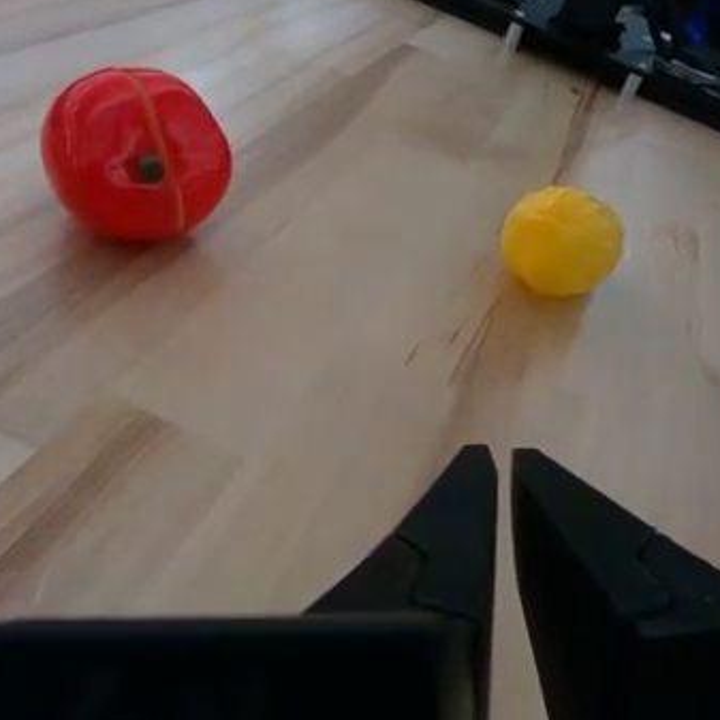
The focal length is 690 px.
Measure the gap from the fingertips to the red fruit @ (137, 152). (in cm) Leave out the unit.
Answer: 17.6
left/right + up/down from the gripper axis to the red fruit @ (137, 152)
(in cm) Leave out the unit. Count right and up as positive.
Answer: (-10.7, 4.5)
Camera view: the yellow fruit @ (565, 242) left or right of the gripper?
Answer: right
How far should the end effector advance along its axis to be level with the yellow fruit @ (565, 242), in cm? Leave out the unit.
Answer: 18.4
